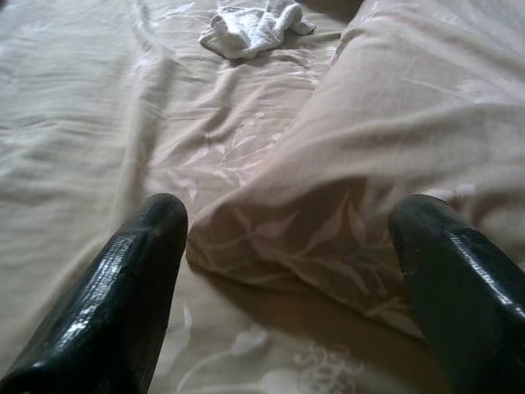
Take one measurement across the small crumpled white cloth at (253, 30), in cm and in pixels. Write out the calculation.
Physical size ≈ 18.5 cm
Edge pixels: (199, 38), (308, 22)
Size in the image = √((308 - 199)² + (38 - 22)²) = 110 px
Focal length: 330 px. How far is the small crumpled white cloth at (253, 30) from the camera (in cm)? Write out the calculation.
Distance from the camera = focal length · physical size / size in the image = 330 · 18.5 / 110 = 55.5 cm
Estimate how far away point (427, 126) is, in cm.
22.8
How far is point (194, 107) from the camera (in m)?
0.408
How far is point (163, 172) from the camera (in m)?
0.336
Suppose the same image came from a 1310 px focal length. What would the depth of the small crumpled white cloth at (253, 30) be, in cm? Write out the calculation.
Distance from the camera = focal length · physical size / size in the image = 1310 · 18.5 / 110 = 220.3 cm
